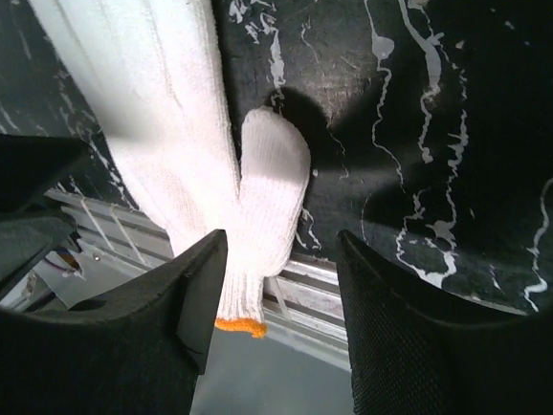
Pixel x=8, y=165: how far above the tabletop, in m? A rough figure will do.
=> Approx. 0.05 meters.
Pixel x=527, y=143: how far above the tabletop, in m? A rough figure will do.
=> Approx. 0.00 meters.
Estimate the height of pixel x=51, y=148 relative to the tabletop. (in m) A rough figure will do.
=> Approx. 0.03 meters.
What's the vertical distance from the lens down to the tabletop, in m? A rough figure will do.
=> Approx. 0.11 meters.
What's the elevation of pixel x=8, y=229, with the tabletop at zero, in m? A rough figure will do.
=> Approx. 0.08 meters.
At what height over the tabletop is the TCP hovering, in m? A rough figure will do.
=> Approx. 0.03 meters.
